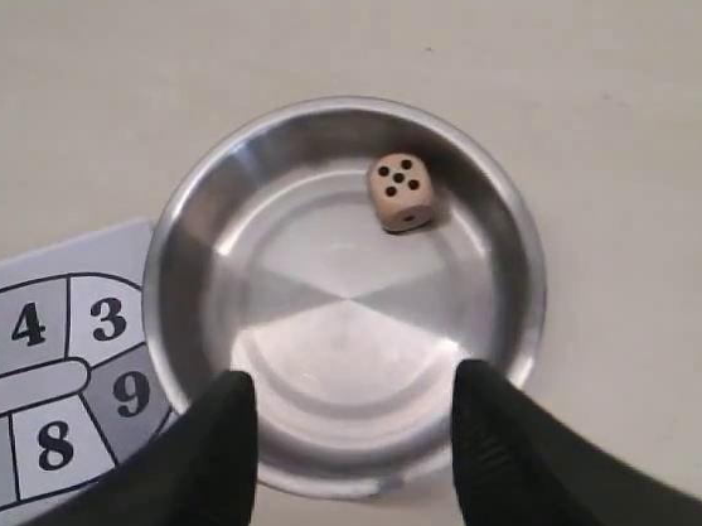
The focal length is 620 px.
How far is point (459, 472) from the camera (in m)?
0.113
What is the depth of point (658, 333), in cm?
29.0
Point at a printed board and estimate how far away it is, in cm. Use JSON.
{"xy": [3, 368], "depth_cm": 32.8}
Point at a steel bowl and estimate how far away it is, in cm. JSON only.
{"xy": [198, 230], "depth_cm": 31.0}
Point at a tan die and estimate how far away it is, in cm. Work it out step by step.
Pixel: (402, 192)
Edge pixels: (389, 154), (414, 228)
Span in the image = √((414 − 389)² + (228 − 154)²) = 78 px
True span ≈ 3.9 cm
Depth = focal length × true span / span in the image = 620 × 3.9 / 78 = 31.0 cm
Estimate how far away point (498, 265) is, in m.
0.296
